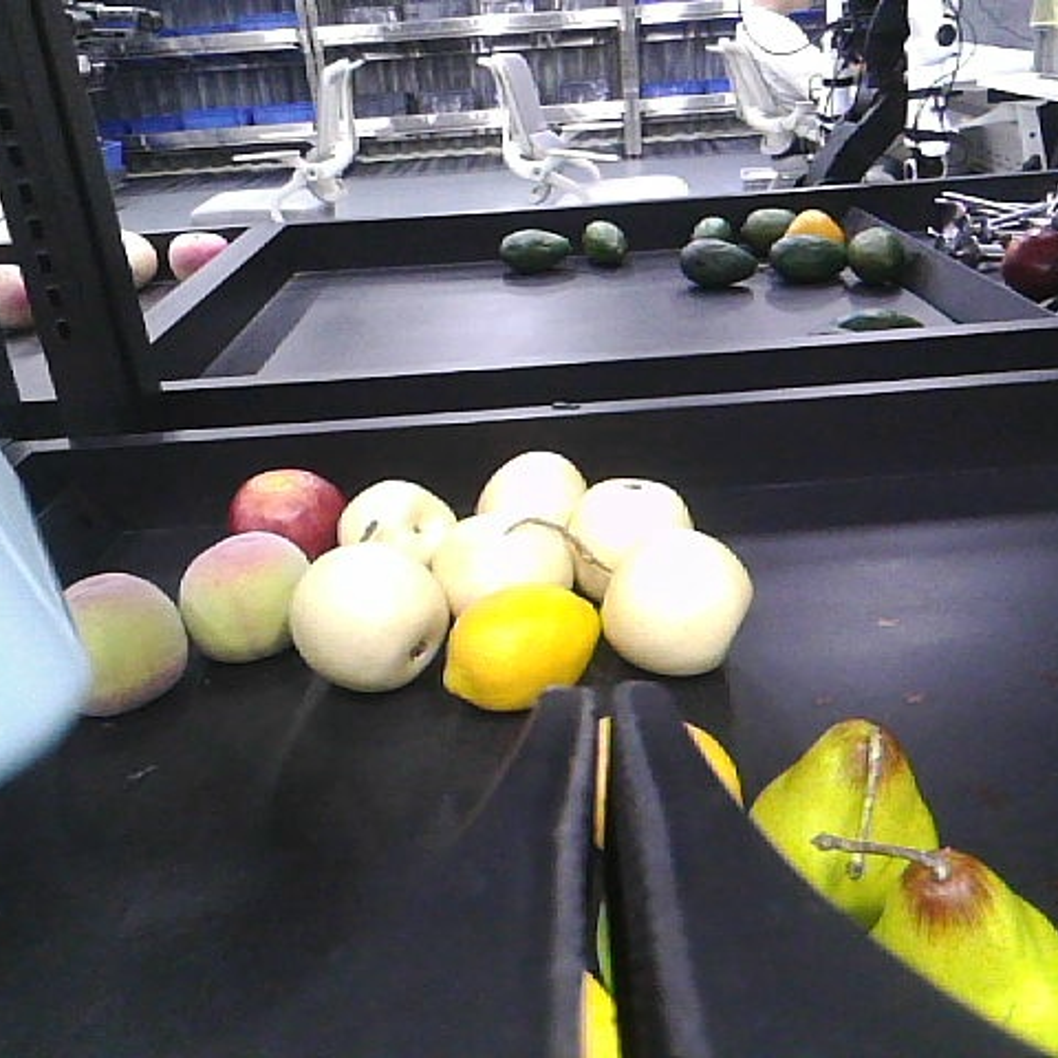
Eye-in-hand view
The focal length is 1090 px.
Q1. Can I get the width of the lemon at (523,640)? In inches, please. A rough figure will do.
A1. 3

Q2. What distance separates the lemon at (523,640) from the camera? In inches, please. A rough figure will do.
A2. 23

